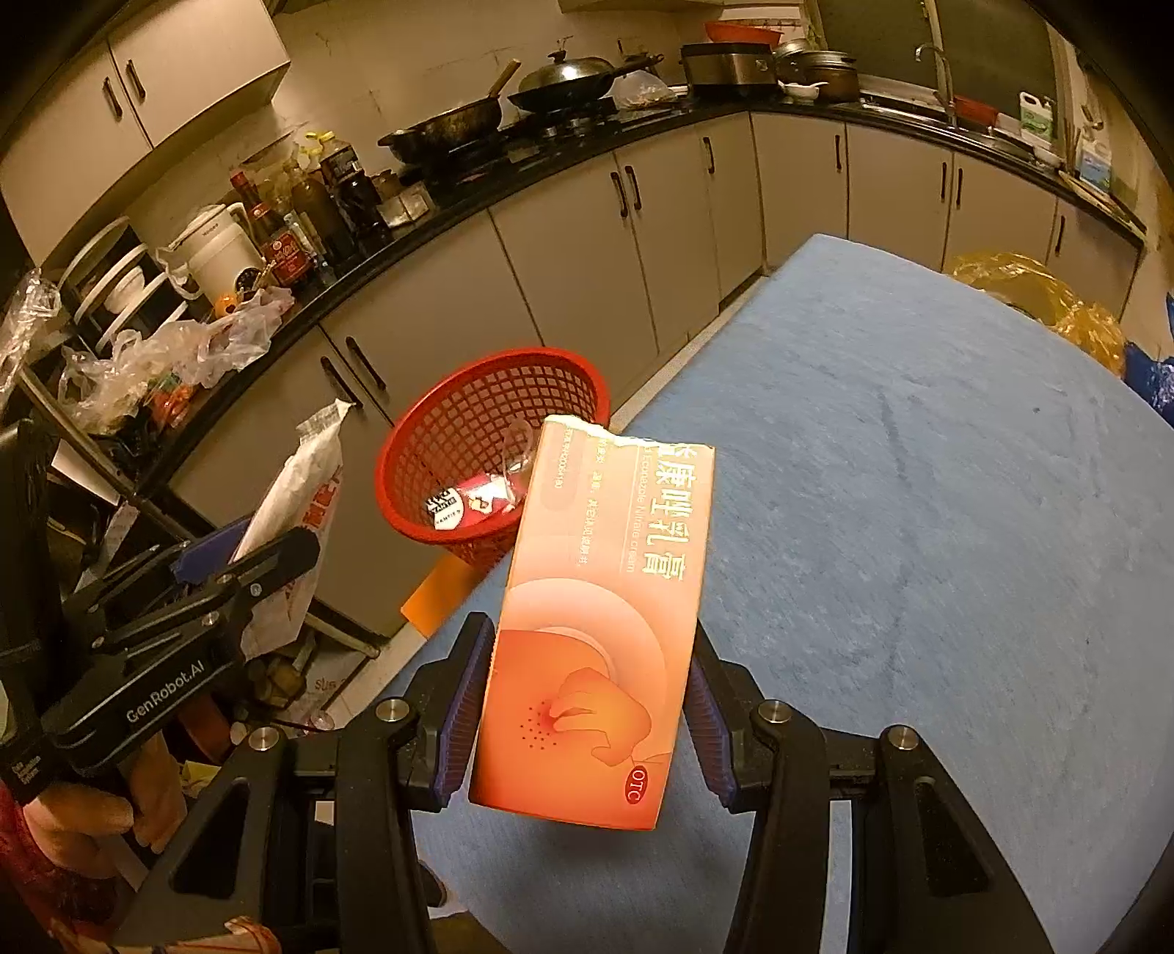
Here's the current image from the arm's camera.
Prompt: Locate an orange cream box and estimate the distance from the camera (centimetres).
Response: [602, 623], 10.1 centimeters

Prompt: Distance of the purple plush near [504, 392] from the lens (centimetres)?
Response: This photo doesn't show any purple plush.

Prompt: blue table visible? Reply YES or NO.
Response: YES

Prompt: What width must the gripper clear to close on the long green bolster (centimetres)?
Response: No long green bolster in view, so I can't say.

